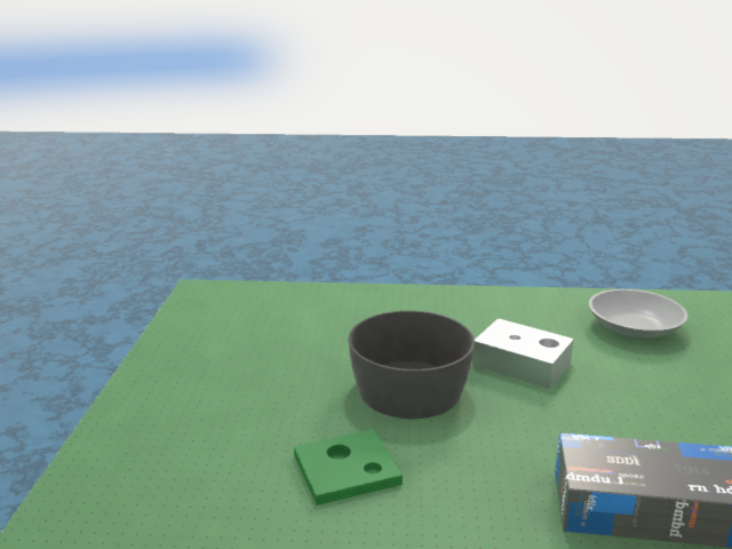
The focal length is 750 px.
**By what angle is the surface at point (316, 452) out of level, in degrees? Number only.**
0

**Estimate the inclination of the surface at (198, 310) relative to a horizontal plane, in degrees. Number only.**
0

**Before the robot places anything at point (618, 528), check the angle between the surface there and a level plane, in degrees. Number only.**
90

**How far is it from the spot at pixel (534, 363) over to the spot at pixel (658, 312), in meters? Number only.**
0.220

